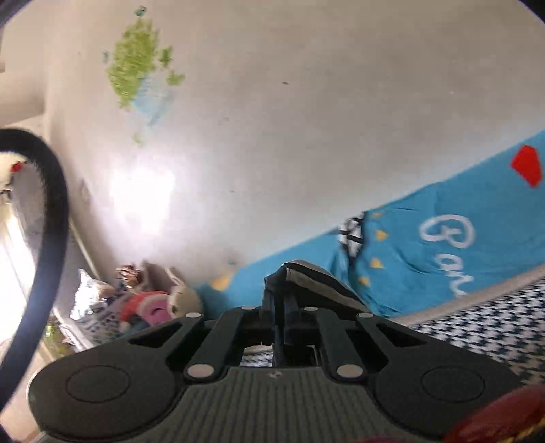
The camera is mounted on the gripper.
the spot at 286,197 vs the spot at 378,349 nearer:
spot at 378,349
the spot at 287,28 vs the spot at 427,88 nearer:
spot at 427,88
the spot at 351,230 vs the spot at 285,181 nearer:
spot at 351,230
the spot at 285,181 → the spot at 287,28 length (centimetres):
33
range the spot at 286,197 to the spot at 427,88 (centimetres):
35
